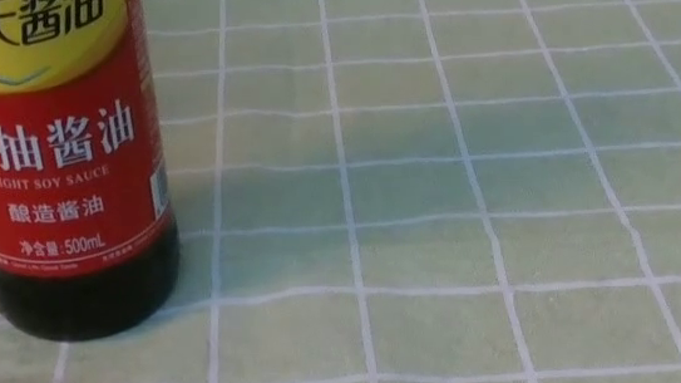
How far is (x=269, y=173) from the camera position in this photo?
447mm

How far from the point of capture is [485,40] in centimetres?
52.9

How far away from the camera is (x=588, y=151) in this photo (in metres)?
0.452

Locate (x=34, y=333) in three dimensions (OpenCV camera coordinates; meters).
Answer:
(-0.101, 0.047, 0.373)

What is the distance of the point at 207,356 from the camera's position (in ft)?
1.191

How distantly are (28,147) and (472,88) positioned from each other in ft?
0.748

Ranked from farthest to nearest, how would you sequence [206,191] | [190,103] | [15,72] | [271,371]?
1. [190,103]
2. [206,191]
3. [271,371]
4. [15,72]

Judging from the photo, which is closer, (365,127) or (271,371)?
(271,371)

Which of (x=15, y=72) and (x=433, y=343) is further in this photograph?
(x=433, y=343)

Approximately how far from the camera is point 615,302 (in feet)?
1.239

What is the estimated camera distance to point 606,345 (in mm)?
360

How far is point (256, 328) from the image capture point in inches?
14.72

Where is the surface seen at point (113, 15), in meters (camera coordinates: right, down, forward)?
(-0.063, -0.049, 0.315)

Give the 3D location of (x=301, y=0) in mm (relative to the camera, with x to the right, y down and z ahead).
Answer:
(-20, -96, 574)

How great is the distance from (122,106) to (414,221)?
13.0cm

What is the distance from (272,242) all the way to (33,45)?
13.6cm

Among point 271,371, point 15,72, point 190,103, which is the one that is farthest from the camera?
point 190,103

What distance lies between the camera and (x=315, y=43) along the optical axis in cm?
53.7

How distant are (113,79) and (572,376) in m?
0.164

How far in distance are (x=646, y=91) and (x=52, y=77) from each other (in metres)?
0.273

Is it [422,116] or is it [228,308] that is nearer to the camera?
[228,308]

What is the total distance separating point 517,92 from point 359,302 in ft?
0.497

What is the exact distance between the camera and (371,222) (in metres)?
0.419
